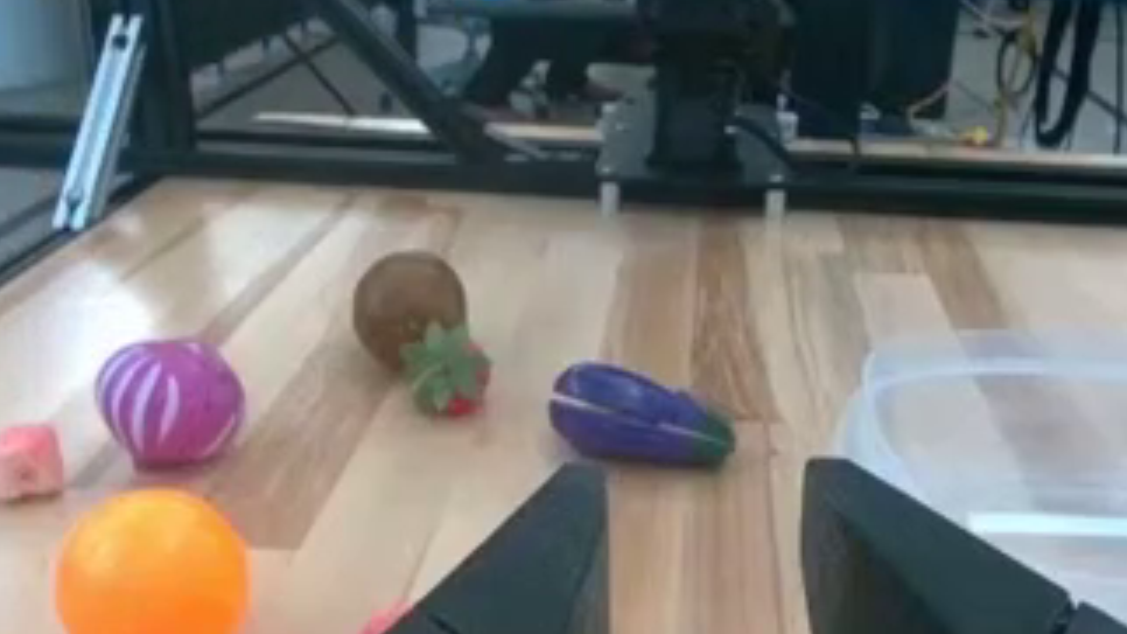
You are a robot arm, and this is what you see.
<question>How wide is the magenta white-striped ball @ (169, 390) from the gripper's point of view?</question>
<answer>2.0in</answer>
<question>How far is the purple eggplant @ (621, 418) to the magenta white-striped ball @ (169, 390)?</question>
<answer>6.6in</answer>
